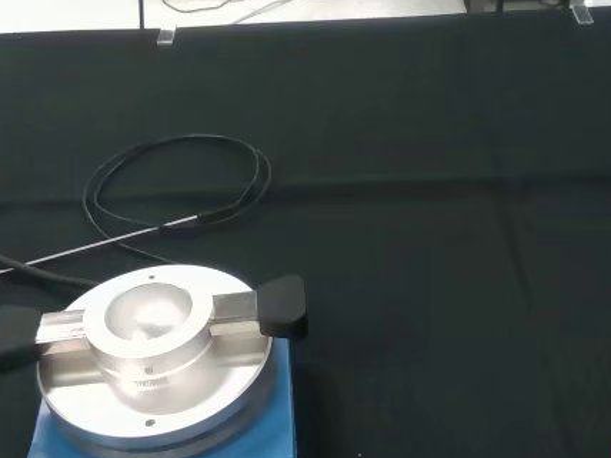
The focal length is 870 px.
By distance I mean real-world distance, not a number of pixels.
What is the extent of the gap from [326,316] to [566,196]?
25.7 centimetres

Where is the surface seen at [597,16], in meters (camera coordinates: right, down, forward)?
(0.349, -0.255, 1.030)

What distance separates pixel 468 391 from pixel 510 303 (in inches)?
3.78

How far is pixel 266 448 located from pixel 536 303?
10.46 inches

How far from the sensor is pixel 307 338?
665mm

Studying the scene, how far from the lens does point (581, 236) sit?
73.4 cm

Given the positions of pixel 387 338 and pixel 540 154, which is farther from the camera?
pixel 540 154

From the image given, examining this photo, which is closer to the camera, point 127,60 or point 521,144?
point 521,144

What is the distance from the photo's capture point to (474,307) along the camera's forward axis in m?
0.679

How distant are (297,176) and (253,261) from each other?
122mm

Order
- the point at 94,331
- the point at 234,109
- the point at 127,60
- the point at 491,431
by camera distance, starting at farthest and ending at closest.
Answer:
the point at 127,60
the point at 234,109
the point at 491,431
the point at 94,331

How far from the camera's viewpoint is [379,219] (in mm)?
767

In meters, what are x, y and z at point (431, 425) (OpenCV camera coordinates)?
(0.087, 0.136, 0.596)

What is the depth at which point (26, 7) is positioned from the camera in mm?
2839

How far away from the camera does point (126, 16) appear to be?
277.5 cm

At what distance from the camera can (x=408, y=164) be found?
826mm

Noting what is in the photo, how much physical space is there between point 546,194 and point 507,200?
0.036 meters

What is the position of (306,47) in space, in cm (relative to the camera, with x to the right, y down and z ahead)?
(0.1, -21.0, 100.8)

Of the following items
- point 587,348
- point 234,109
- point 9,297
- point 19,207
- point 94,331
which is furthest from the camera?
point 234,109

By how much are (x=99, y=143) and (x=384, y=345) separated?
38.8 centimetres

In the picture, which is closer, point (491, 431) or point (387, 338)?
point (491, 431)

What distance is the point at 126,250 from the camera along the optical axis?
2.475ft

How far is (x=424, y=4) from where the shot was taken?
274.0 cm
